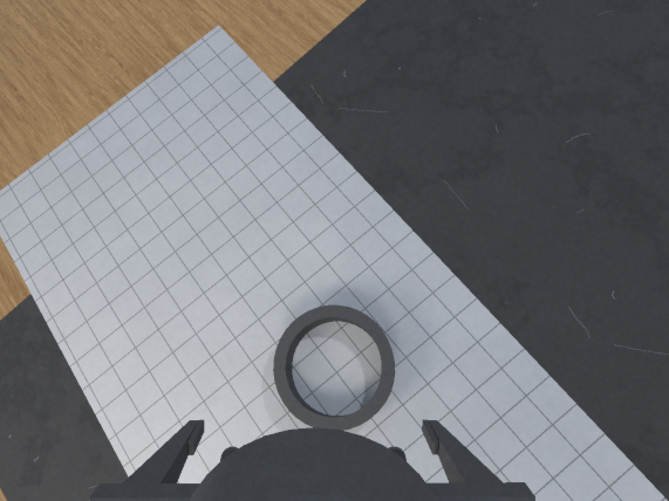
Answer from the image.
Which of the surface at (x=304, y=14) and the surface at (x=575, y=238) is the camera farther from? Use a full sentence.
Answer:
From the camera's viewpoint, the farther of the surface at (x=304, y=14) and the surface at (x=575, y=238) is the surface at (x=304, y=14).
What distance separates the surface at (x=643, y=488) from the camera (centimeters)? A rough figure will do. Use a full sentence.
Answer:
The scene depth at the surface at (x=643, y=488) is 34 centimeters.
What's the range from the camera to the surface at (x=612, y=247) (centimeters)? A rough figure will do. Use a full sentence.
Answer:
The surface at (x=612, y=247) has a depth from the camera of 39 centimeters.
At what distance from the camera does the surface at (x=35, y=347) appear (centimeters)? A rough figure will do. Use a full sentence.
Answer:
Along the camera's viewing axis, the surface at (x=35, y=347) is 44 centimeters out.
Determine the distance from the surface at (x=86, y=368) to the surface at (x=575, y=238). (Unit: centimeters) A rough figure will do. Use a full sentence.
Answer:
The 3D distance between the surface at (x=86, y=368) and the surface at (x=575, y=238) comes to 44 centimeters.
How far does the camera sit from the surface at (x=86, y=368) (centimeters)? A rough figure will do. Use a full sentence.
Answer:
The range from the camera to the surface at (x=86, y=368) is 42 centimeters.
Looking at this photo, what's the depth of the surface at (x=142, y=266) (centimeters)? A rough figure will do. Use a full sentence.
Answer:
Measured from the camera, the surface at (x=142, y=266) is 45 centimeters away.
